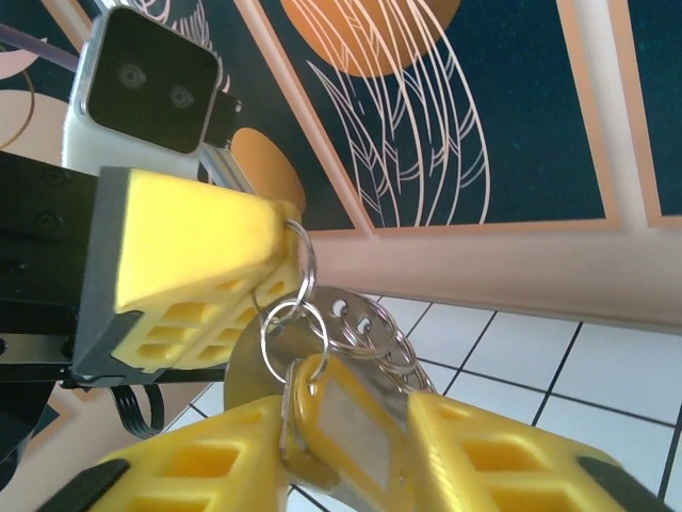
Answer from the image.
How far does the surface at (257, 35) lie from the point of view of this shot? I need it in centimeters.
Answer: approx. 53.0 cm
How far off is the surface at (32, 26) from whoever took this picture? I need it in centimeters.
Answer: approx. 59.1 cm
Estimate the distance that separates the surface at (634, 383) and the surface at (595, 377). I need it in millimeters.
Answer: approx. 31 mm
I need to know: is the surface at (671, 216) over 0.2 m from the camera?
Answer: yes
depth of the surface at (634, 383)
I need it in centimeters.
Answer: approx. 37.2 cm
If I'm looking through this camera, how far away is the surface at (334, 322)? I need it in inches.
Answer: approx. 3.9 in
